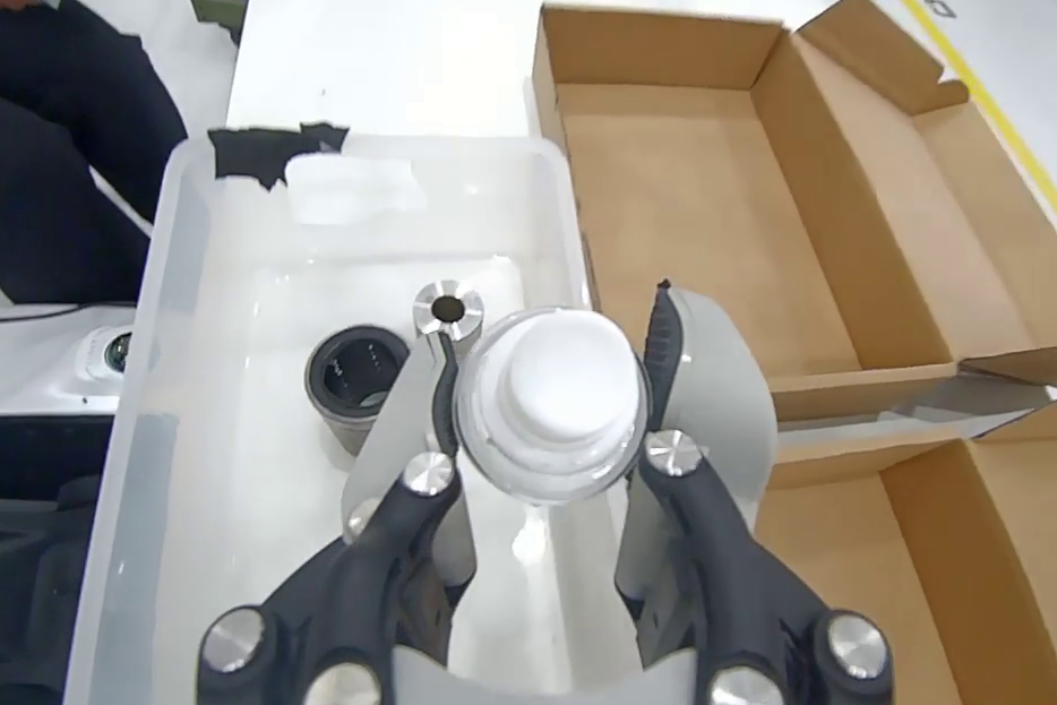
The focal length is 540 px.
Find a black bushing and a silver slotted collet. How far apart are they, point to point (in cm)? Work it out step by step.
Black bushing: at (354, 374), depth ≈ 28.3 cm
Silver slotted collet: at (446, 311), depth ≈ 29.6 cm
Gap across the image ≈ 5.6 cm
Depth gap = 29.6 - 28.3 = 1.3 cm
Straight-line distance = sqrt(gap across the image^2 + depth gap^2) = sqrt(5.6^2 + 1.3^2) = 5.7 cm
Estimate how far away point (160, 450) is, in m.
0.227
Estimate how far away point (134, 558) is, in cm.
20.0
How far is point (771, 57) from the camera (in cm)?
46.1
